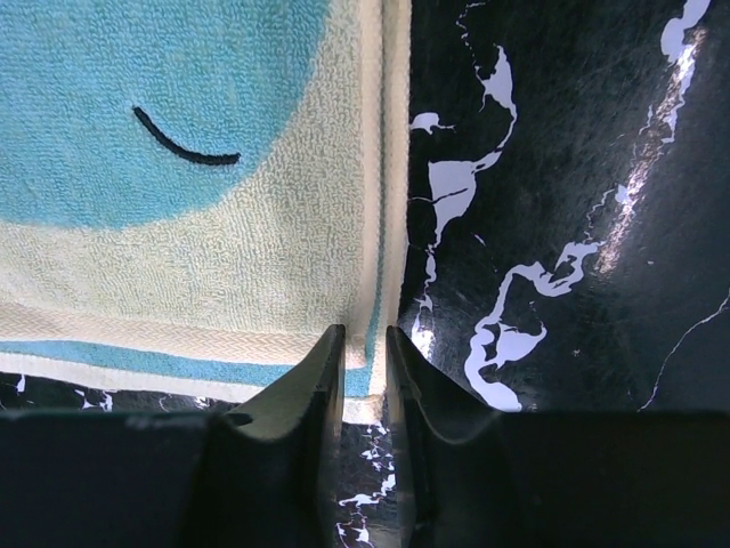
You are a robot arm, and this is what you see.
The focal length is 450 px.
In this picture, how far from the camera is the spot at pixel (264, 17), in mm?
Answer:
102 mm from the camera.
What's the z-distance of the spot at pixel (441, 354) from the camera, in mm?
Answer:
Close to 162 mm.
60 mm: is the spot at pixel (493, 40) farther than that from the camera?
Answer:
Yes
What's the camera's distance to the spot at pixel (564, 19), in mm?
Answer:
Somewhere near 98 mm.
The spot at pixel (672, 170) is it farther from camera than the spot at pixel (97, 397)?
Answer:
No
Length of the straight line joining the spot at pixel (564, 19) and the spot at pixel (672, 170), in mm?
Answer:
~48 mm
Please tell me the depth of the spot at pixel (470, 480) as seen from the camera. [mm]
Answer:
39 mm from the camera.
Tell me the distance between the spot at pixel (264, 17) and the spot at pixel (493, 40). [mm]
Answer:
They're about 53 mm apart.
